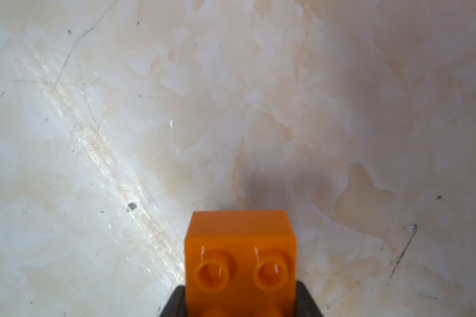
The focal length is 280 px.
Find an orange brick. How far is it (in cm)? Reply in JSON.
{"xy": [238, 245], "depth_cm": 8.0}
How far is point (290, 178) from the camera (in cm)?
13.8
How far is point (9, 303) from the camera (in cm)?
13.3
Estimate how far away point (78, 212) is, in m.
0.130
